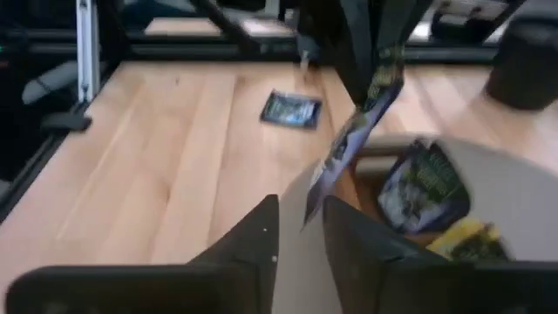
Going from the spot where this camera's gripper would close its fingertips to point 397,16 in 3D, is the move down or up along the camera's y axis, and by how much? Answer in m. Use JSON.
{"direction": "up", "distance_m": 0.092}

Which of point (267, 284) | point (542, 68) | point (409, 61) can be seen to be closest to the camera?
point (267, 284)

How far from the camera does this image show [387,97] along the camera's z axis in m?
0.130

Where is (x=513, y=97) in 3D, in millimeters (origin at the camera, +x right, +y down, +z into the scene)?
(331, -86, 392)

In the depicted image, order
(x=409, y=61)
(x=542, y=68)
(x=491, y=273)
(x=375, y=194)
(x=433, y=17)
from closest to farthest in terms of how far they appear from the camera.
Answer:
1. (x=491, y=273)
2. (x=433, y=17)
3. (x=375, y=194)
4. (x=542, y=68)
5. (x=409, y=61)

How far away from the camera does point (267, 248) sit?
67mm

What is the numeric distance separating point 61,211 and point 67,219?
1.4cm

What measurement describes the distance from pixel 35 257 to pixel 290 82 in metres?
0.366

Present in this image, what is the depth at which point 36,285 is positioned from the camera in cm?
3.5

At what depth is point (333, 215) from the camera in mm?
91

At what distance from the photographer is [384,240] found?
7.0 centimetres

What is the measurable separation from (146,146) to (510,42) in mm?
490

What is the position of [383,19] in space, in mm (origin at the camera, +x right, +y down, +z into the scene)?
(54, -70, 142)

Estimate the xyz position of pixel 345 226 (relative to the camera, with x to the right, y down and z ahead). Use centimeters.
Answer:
(2.0, 1.9, 8.1)

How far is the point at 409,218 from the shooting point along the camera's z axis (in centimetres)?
22.2

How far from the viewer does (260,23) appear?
560 millimetres

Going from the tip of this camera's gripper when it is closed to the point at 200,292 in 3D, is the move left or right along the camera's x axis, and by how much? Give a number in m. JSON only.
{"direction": "left", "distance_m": 0.020}

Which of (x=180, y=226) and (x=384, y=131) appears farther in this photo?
(x=384, y=131)

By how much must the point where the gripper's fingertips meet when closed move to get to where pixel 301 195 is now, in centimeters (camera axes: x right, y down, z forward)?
(1.5, 2.0, 18.4)

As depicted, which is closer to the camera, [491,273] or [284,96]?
[491,273]

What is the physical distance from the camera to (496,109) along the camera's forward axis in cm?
40.3

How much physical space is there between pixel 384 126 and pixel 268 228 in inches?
13.24

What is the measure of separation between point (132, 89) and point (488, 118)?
512mm

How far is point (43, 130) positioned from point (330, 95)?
14.99 inches

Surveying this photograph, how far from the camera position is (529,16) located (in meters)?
0.379

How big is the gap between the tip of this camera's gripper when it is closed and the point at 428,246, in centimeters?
14.7
